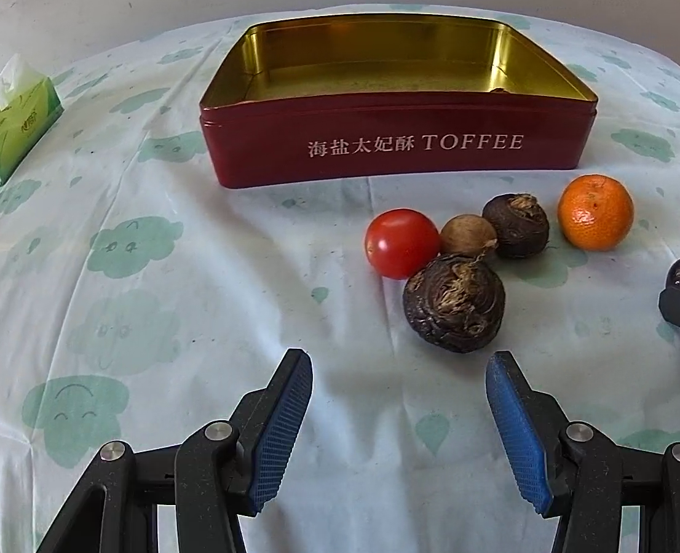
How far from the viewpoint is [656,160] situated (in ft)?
0.696

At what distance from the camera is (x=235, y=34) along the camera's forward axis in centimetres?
41.8

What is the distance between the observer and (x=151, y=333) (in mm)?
155

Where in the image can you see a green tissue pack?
[5, 126]

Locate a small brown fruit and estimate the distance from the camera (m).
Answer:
(466, 235), 0.149 m

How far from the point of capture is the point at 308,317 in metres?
0.154

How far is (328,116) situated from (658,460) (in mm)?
190

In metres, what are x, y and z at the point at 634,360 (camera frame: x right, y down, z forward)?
(0.126, 0.039, 0.126)

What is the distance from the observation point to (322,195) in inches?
7.87

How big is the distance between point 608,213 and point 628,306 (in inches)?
1.84

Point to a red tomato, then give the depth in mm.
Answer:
[402, 243], 145 mm

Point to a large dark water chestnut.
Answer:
[452, 303]

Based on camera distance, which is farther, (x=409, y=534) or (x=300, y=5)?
(x=300, y=5)

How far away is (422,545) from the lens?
0.098m

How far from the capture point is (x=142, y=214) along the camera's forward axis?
0.671ft

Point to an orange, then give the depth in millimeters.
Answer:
(596, 212), 144 millimeters

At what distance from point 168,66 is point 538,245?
17.38 inches

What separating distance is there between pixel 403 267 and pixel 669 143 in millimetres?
307

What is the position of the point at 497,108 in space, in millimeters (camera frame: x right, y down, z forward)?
(81, -89, 173)

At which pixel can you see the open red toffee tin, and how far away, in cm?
(396, 147), 19.3 cm

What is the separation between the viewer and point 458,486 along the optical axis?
0.109m

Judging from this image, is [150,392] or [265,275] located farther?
[265,275]

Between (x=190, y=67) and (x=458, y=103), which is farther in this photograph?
(x=190, y=67)
